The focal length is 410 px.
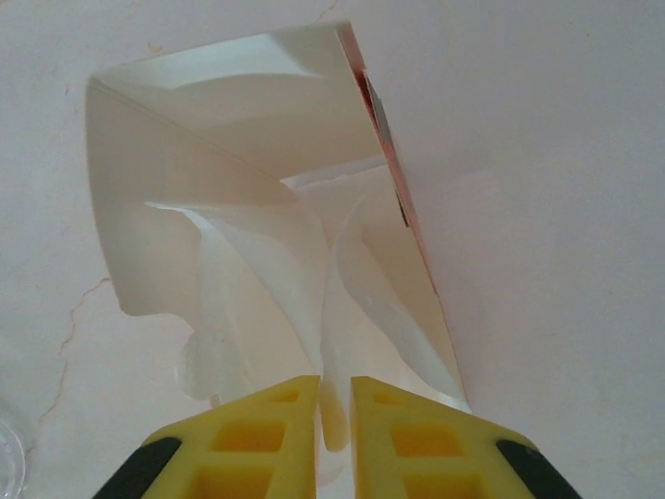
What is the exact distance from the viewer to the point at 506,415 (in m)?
0.186

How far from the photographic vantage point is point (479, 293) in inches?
7.45

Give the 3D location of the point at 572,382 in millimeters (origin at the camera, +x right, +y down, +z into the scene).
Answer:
(110, 60, 184)

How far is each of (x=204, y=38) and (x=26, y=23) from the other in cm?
10.4

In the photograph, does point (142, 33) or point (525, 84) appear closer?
point (525, 84)

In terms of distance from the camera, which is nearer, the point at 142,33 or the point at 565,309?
the point at 565,309

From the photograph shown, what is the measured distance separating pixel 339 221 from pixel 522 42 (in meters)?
0.123

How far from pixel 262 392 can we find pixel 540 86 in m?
0.190

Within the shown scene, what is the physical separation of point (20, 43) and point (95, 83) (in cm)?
20.4

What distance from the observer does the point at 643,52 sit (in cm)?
18.7

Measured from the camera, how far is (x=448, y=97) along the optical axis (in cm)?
19.5

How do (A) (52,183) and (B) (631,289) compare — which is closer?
(B) (631,289)

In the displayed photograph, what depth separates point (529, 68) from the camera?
192 mm

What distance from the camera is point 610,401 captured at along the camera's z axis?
18.2 centimetres

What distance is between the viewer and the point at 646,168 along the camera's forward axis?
0.605 feet

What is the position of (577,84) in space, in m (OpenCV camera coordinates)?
(0.116, -0.077, 0.189)

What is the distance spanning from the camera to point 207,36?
8.34 inches
